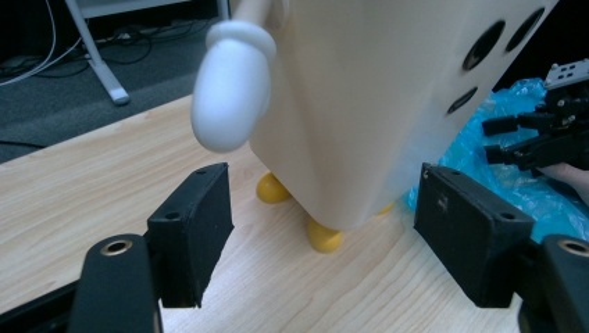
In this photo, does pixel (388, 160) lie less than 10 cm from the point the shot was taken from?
No.
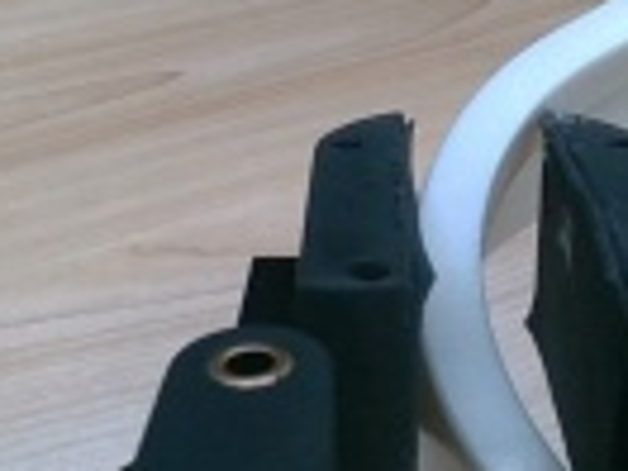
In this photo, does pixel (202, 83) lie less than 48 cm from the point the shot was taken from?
Yes.
